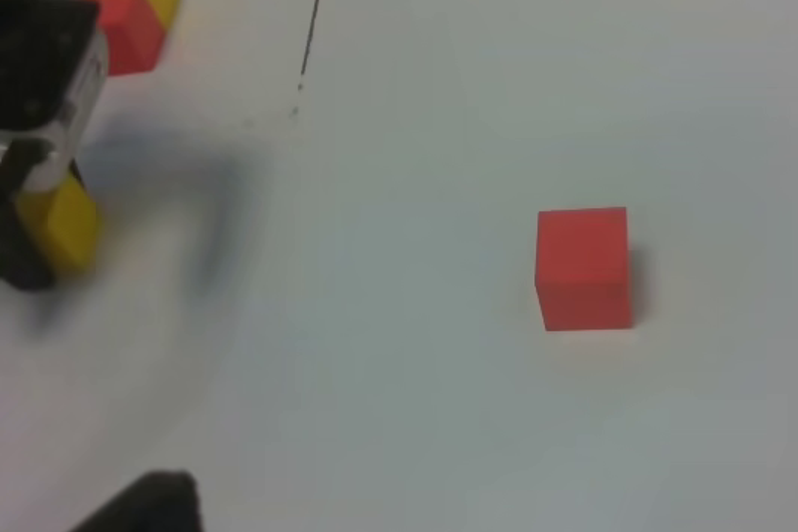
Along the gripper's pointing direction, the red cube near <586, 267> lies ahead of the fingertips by 26.6 cm.
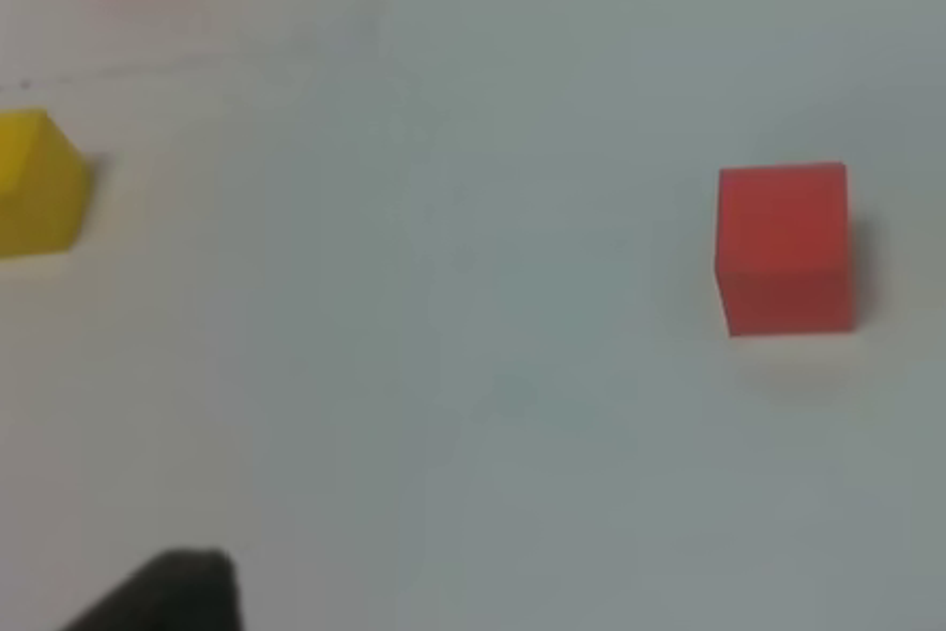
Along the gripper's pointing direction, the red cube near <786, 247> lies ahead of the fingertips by 26.6 cm.
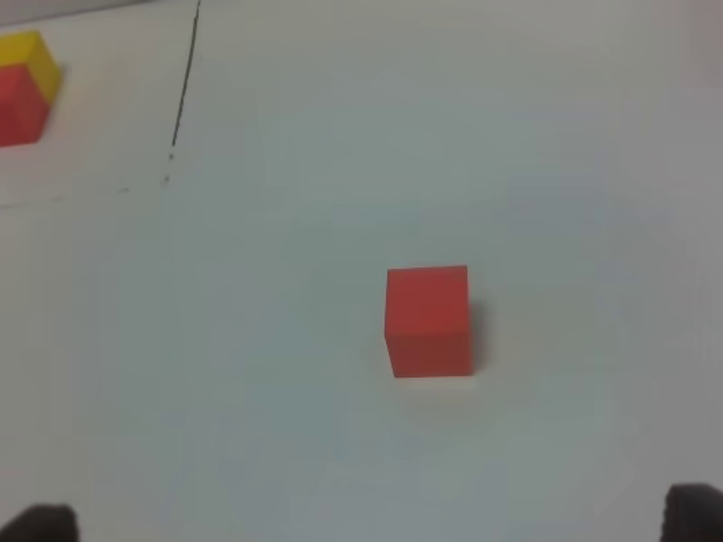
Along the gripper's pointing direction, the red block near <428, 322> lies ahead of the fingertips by 26.5 cm.
